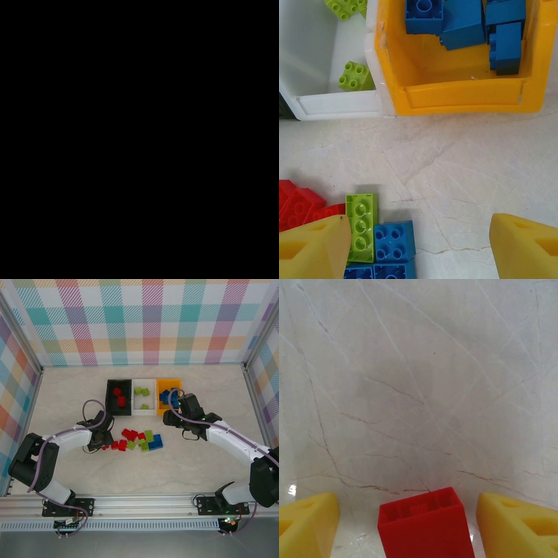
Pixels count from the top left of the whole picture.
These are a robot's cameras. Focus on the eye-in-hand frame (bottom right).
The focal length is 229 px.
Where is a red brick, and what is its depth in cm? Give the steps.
Position in the image: (426, 527)
Opposite edges: (381, 539), (467, 521)
Size in pixels = √((467 - 381)² + (539 - 521)²) = 88 px
Actual size ≈ 2.9 cm
Depth = focal length · actual size / size in pixels = 229 · 2.9 / 88 = 7.5 cm
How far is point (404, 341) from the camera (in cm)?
8.6
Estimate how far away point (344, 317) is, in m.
0.084
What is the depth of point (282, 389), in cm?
8.6
